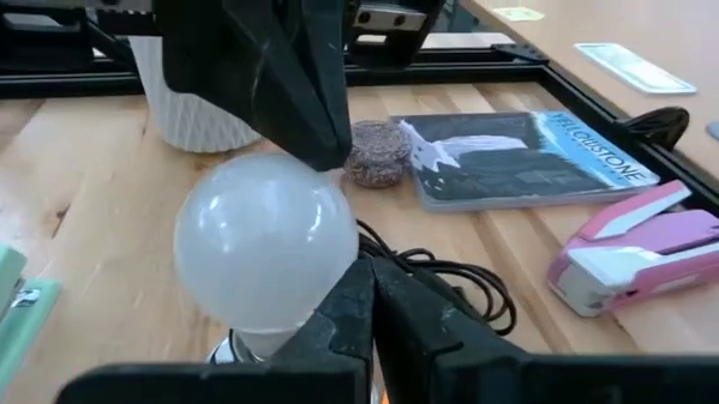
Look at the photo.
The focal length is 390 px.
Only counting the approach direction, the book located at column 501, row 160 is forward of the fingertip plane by 0.269 meters.
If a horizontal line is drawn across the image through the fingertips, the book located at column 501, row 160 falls above it.
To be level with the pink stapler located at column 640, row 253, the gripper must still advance 0.133 meters.
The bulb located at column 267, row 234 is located 0.032 meters from the end effector's fingertips.
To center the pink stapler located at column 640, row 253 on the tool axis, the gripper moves 0.190 meters right and 0.058 meters down.
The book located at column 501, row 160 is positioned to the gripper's right.
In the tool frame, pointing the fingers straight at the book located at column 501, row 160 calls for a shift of 0.147 meters right and 0.026 meters down.
